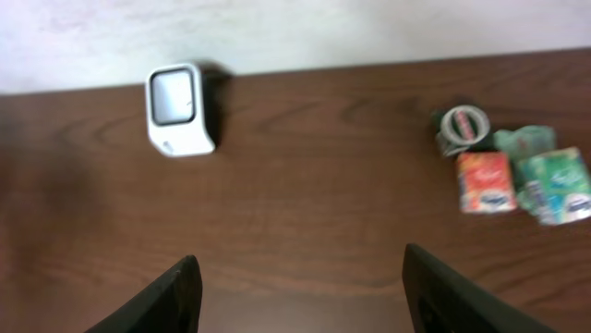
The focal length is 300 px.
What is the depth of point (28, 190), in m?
0.529
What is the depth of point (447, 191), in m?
0.401
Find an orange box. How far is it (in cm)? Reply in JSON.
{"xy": [485, 180], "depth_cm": 37.0}
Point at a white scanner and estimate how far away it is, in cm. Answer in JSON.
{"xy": [180, 110], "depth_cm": 43.8}
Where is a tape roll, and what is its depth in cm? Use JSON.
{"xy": [465, 125], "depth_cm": 40.0}
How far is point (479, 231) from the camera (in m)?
0.377
